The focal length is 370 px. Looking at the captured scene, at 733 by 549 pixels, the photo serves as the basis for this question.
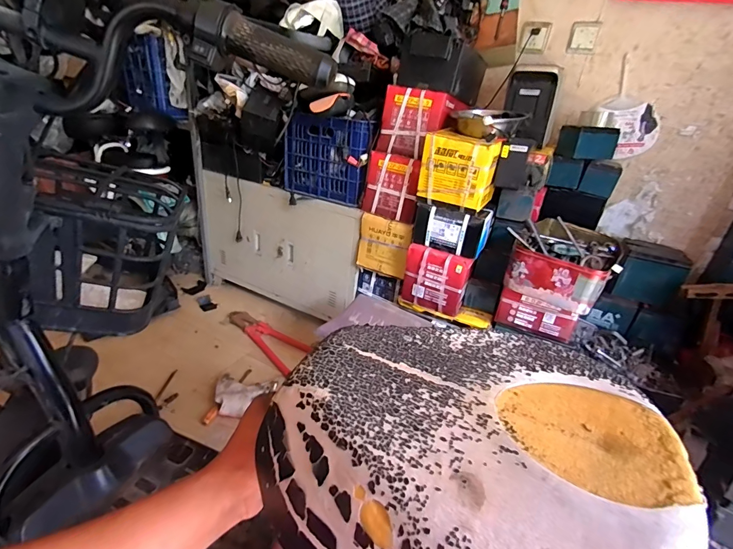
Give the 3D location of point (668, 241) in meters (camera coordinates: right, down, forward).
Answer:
(1.060, -0.117, 1.311)

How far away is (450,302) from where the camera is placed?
1182 mm

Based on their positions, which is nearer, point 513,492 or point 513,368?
point 513,492

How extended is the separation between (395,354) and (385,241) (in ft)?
3.235

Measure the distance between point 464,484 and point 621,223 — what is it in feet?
4.857

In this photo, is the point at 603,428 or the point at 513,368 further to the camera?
the point at 513,368

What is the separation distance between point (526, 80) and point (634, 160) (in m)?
0.476

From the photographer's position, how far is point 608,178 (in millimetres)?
1213

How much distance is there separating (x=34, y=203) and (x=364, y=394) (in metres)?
0.519

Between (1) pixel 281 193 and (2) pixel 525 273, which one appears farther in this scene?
(1) pixel 281 193

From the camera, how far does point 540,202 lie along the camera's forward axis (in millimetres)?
1293

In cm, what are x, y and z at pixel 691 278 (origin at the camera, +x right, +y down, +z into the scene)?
(113.0, 1.3, 129.7)

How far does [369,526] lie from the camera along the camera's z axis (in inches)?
7.67

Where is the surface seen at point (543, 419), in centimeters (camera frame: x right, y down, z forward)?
(11.9, 9.8, 25.1)

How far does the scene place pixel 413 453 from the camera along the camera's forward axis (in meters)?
0.217

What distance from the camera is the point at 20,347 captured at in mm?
508

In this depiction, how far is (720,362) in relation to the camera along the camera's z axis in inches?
45.30

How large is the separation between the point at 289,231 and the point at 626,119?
48.90 inches

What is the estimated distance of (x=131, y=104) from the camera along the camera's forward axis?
5.204 feet

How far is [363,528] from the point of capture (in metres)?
0.195

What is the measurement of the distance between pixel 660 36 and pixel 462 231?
33.63 inches

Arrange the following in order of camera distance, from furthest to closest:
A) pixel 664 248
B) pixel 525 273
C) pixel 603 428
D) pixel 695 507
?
pixel 664 248 > pixel 525 273 > pixel 603 428 > pixel 695 507

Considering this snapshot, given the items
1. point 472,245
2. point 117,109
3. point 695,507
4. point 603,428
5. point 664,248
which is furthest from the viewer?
point 117,109
